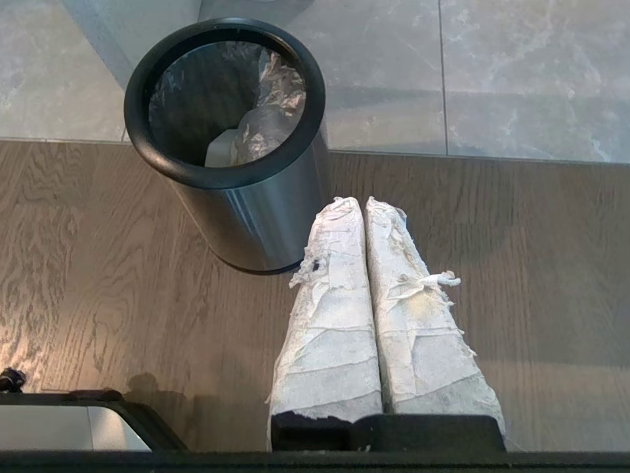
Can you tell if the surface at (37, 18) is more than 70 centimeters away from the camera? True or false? true
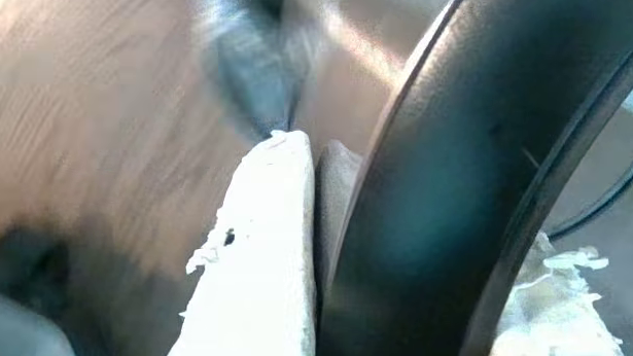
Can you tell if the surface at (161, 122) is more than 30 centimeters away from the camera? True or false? true
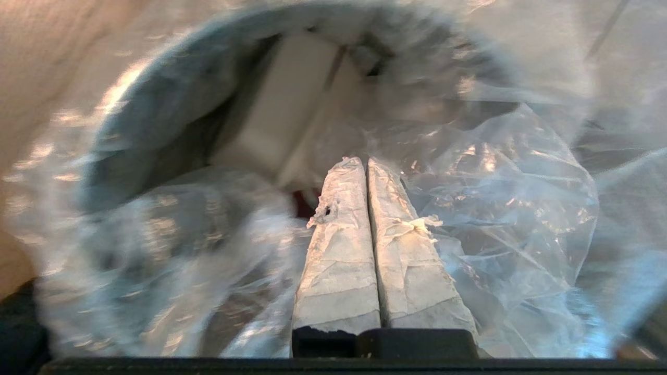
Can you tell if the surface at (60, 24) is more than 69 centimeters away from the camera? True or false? false
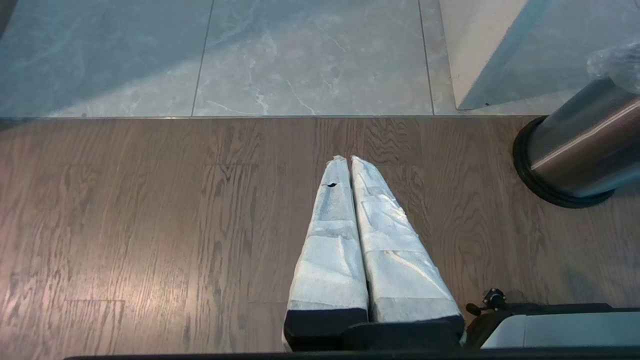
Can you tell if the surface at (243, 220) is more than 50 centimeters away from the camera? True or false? true
